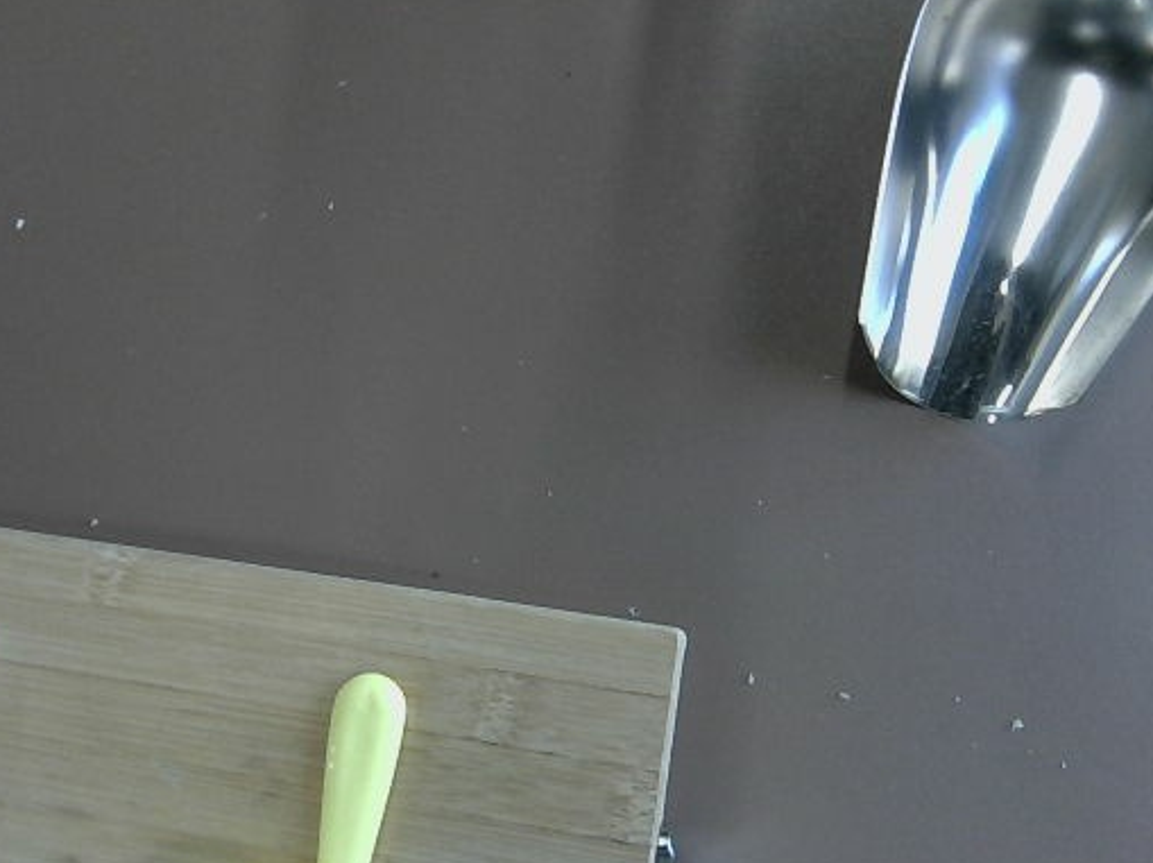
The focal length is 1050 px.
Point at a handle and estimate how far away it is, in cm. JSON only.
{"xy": [365, 730], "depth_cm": 31.7}
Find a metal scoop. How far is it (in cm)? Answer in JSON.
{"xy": [1081, 107], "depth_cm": 30.7}
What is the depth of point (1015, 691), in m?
0.321
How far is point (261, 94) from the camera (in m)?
0.361
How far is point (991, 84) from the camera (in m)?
0.308
